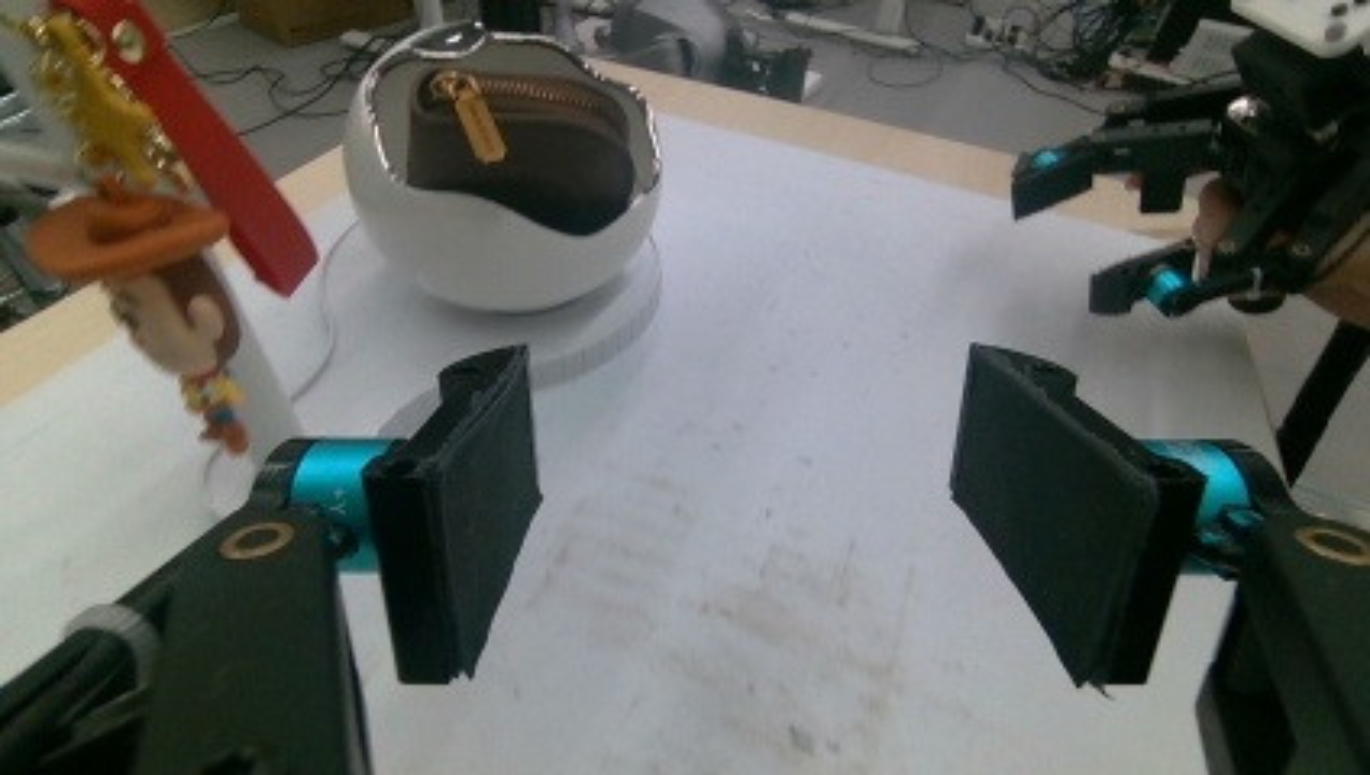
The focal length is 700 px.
**Please provide the camera-relative position of the brown zip pouch as an (x, y, z) triple in centimetres, using the convention x right, y up, z backward.**
(-5.7, 8.6, -24.0)

